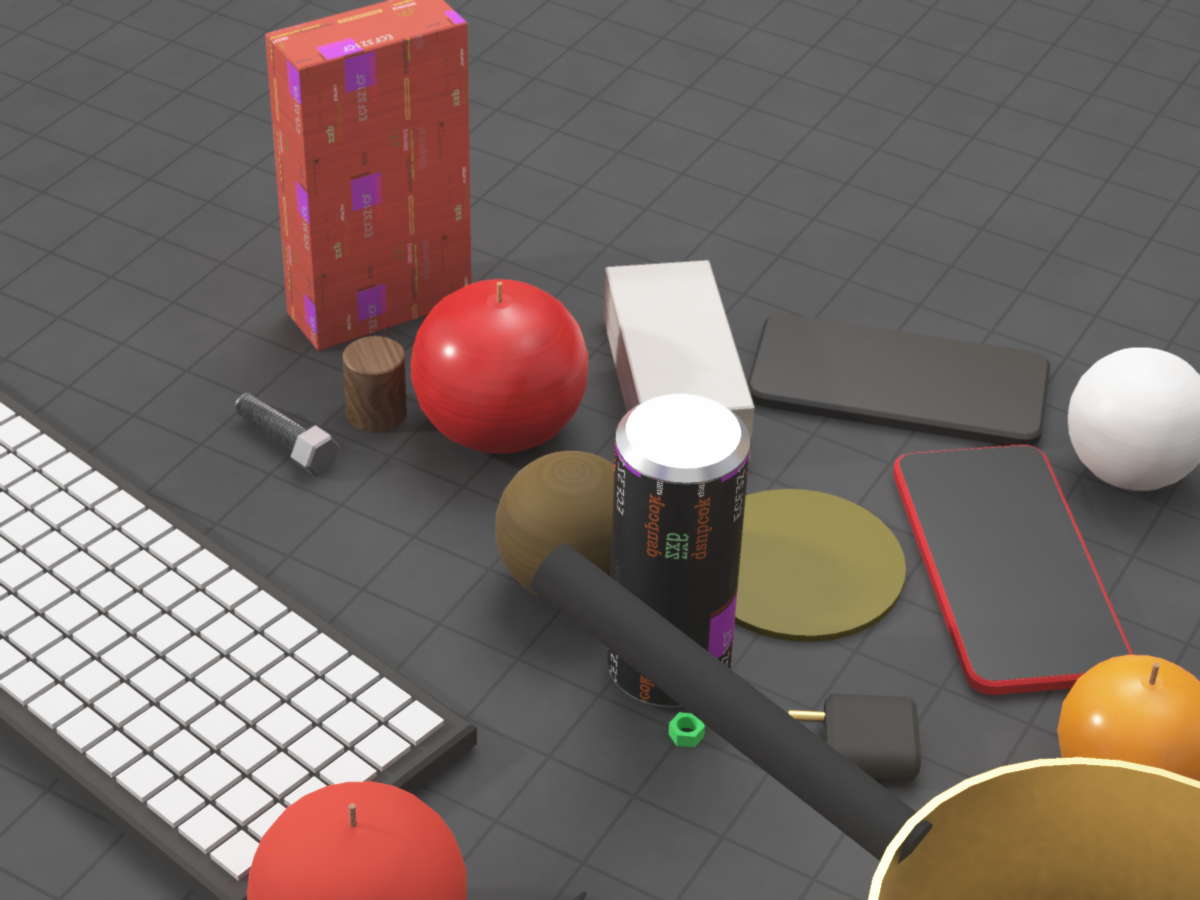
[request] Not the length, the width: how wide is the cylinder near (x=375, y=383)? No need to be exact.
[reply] About 28 millimetres.
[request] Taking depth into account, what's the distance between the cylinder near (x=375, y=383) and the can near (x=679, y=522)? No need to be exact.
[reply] About 239 millimetres.
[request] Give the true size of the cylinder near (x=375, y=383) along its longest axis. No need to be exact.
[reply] About 45 millimetres.
